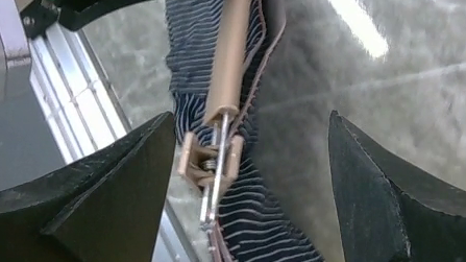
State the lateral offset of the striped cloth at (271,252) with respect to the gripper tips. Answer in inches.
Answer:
0.4 inches right
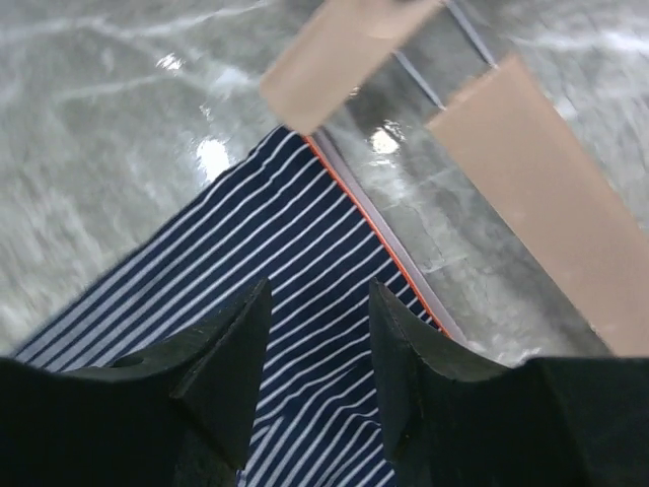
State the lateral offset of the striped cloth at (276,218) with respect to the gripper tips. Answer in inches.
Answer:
0.8 inches left
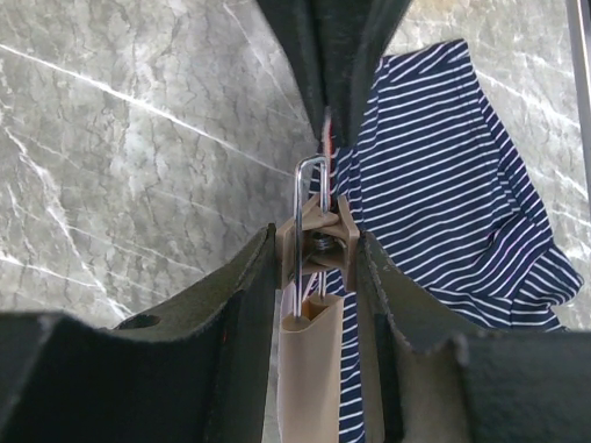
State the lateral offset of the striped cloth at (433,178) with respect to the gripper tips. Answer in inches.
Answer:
2.7 inches right
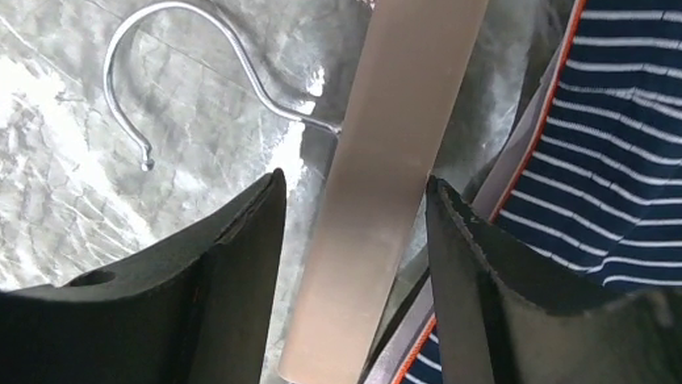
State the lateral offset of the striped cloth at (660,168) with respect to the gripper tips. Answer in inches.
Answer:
3.2 inches right
